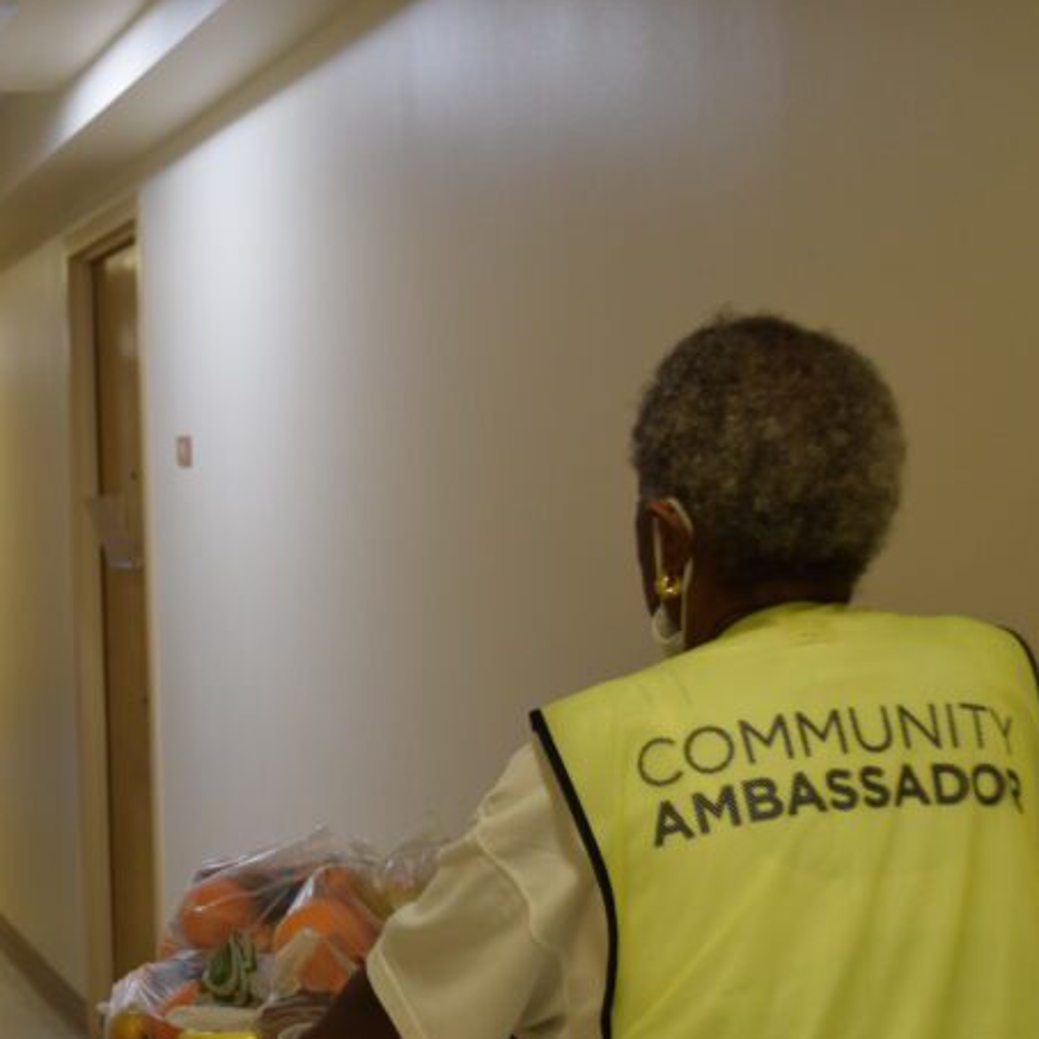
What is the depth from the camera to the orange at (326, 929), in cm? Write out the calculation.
Edge pixels: (283, 917), (377, 935)
Physical span across the line of sight: about 9.3 cm
Apparent span = sqrt((377 - 283)^2 + (935 - 917)^2) = 96 px
Focal length: about 2310 px
Depth = focal length * physical span / apparent span = 2310 * 9.3 / 96 = 223.8 cm
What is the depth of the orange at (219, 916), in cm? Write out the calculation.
Edge pixels: (175, 934), (248, 890)
Physical span across the line of sight: about 9.1 cm
Apparent span = sqrt((248 - 175)^2 + (934 - 890)^2) = 85 px
Depth = focal length * physical span / apparent span = 2310 * 9.1 / 85 = 247.3 cm
